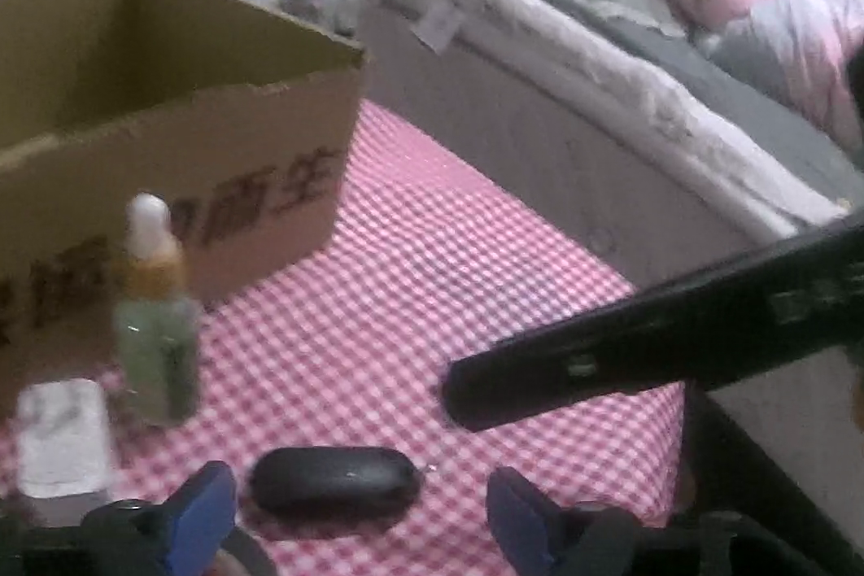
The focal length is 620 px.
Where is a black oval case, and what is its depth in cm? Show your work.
Location: (332, 480)
Endpoints: (250, 483), (420, 483)
Span in the image = 420 - 250 = 170 px
Actual span ≈ 6.2 cm
Distance = focal length * actual span / span in the image = 620 * 6.2 / 170 = 22.6 cm
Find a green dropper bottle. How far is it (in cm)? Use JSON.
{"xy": [157, 317], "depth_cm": 19.4}
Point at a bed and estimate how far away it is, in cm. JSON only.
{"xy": [604, 65], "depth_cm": 52.8}
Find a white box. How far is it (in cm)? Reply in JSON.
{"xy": [63, 441], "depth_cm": 16.7}
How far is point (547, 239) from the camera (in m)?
0.370
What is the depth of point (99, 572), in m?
0.079
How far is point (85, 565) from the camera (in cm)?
8.5
